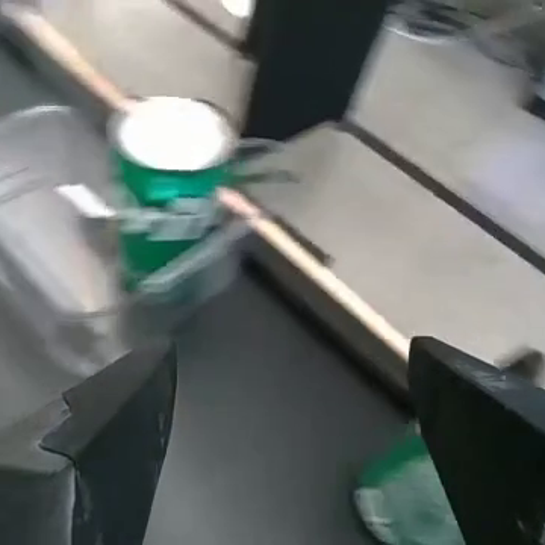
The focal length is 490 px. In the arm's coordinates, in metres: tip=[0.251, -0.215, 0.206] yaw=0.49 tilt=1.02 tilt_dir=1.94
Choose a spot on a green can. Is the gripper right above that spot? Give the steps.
Green can: pixel (171, 186)
Going straight down, the gripper lands at: (193, 526)
Gap right in the picture ≈ -0.034 m
Gap up in the picture ≈ 0.135 m
Picture right, in the arm's axes = (cos(yaw), sin(yaw)) = (cos(0.49), sin(0.49)) = (0.882, 0.471)
Picture up, in the arm's axes = (-sin(yaw), cos(yaw)) = (-0.471, 0.882)
Move = gap right × picture right + gap up × picture up = -0.034 × (0.882, 0.471) + 0.135 × (-0.471, 0.882) = (-0.094, 0.103) m
Goal = tip + move = (0.251, -0.215) + (-0.094, 0.103) = (0.157, -0.112) m
Distance to move = √((-0.094)² + 0.103²) = 0.139 m
Lined up (within 0.02 m)? 0.139 ≥ 0.02, so no
